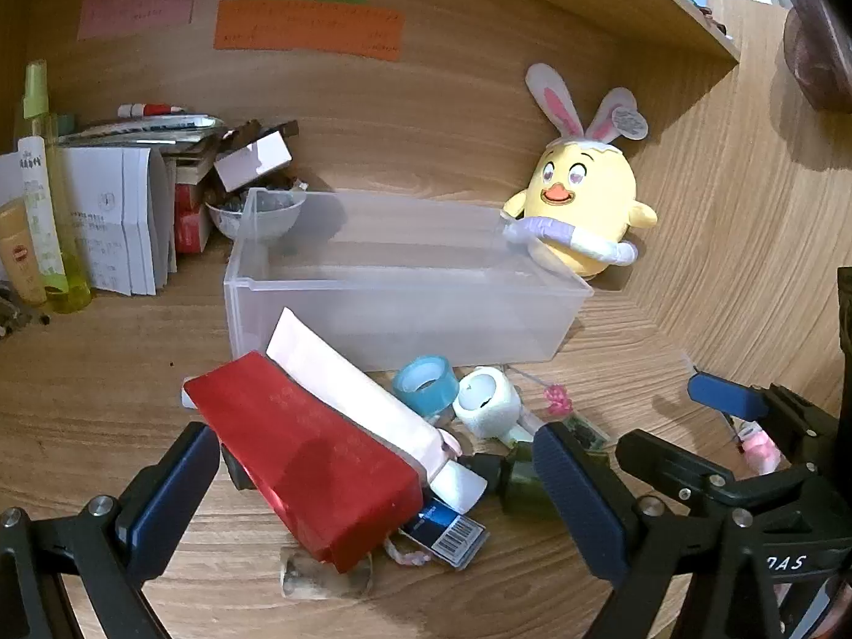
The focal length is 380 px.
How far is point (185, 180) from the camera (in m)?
0.295
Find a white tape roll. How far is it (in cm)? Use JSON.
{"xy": [487, 404], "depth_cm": 21.2}
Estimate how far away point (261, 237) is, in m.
0.341
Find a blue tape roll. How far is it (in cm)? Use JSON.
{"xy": [425, 385], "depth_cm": 22.9}
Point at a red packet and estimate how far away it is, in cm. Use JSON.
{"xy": [340, 490], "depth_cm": 14.4}
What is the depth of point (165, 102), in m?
0.325
